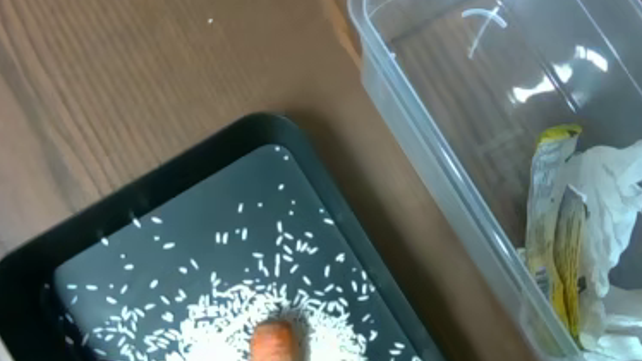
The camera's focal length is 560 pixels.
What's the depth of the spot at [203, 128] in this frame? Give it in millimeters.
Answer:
Estimated at 359 millimeters.
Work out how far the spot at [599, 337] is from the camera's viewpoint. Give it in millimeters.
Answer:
Somewhere near 279 millimeters.
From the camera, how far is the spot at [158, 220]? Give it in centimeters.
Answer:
Approximately 34.8 centimeters.
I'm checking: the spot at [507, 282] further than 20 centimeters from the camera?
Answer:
Yes.
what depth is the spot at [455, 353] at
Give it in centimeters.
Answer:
Estimated at 33.9 centimeters.
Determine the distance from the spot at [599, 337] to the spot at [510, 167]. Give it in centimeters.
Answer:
Just about 12.2 centimeters.
